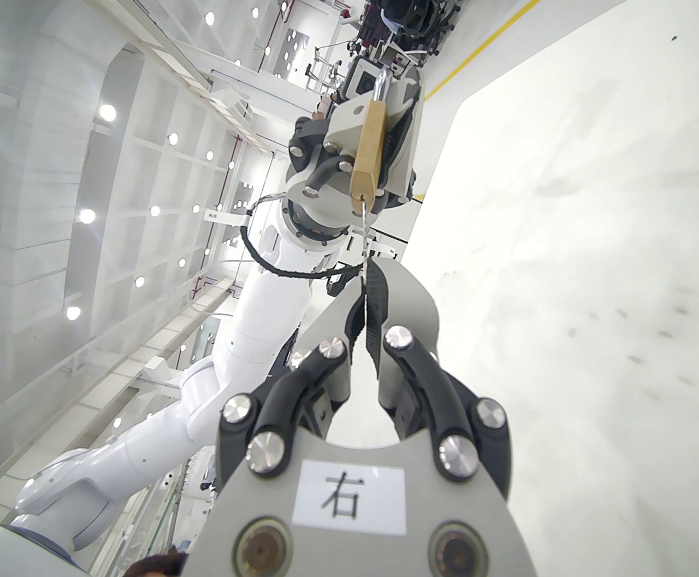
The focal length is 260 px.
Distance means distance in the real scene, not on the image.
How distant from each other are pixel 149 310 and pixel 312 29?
6514 millimetres

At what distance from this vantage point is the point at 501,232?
0.324m

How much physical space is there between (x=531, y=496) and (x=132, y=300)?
5551 millimetres

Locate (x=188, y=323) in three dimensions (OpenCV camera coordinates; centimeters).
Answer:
(-336.2, 105.6, 527.7)

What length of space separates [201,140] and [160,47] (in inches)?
82.56

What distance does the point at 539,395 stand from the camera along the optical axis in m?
0.218

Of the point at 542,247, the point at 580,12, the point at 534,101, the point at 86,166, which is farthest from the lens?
the point at 86,166

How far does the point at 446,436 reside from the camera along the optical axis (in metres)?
0.062

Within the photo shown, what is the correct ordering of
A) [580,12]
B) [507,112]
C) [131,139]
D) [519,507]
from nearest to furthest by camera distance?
1. [519,507]
2. [507,112]
3. [580,12]
4. [131,139]

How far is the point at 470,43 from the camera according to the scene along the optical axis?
227.1cm

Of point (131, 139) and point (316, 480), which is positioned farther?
point (131, 139)

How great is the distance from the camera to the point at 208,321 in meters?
5.778

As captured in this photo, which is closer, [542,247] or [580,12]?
[542,247]

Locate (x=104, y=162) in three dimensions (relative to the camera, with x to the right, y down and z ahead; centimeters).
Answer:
(-298.8, -132.5, 293.4)

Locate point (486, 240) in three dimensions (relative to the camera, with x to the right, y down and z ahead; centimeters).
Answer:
(18.1, -4.3, 34.6)

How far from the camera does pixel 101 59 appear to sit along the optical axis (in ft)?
7.876

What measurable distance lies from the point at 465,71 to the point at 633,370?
286.4 centimetres

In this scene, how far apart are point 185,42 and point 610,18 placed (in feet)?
16.449

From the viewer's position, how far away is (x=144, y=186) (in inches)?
146.60

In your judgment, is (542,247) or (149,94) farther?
(149,94)

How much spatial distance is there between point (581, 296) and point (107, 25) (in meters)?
4.255

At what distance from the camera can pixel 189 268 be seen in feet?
18.680

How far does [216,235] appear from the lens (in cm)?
604.3
